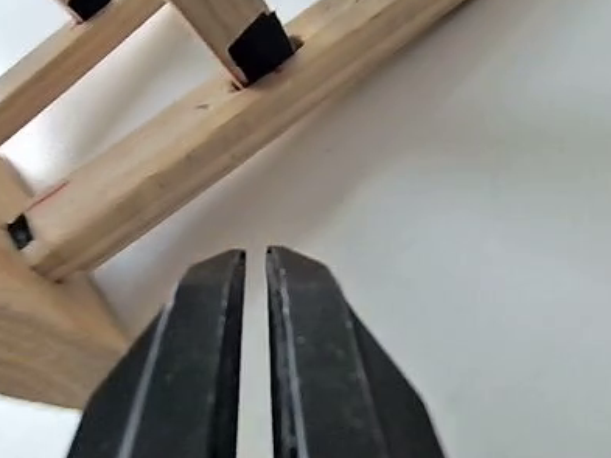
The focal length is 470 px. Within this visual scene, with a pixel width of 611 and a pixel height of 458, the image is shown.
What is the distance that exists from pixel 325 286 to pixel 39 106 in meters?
0.237

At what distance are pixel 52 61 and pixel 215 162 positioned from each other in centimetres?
16.1

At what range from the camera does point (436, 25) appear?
178mm

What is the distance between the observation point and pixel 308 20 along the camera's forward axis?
0.557 ft

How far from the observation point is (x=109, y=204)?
5.51 inches

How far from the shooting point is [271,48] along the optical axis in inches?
5.91

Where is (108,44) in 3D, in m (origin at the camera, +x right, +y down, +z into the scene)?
(-0.112, -0.105, 0.258)

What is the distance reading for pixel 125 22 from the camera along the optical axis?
0.262 metres

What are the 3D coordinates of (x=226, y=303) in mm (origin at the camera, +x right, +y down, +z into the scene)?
(-12, 11, 71)

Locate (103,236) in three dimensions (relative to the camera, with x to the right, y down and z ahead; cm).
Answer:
(-6.3, 0.2, 14.1)

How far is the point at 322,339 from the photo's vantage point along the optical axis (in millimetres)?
65

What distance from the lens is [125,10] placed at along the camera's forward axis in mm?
260

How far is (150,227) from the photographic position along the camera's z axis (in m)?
0.147

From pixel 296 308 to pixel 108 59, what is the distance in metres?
0.292

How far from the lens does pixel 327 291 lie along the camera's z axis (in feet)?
0.244
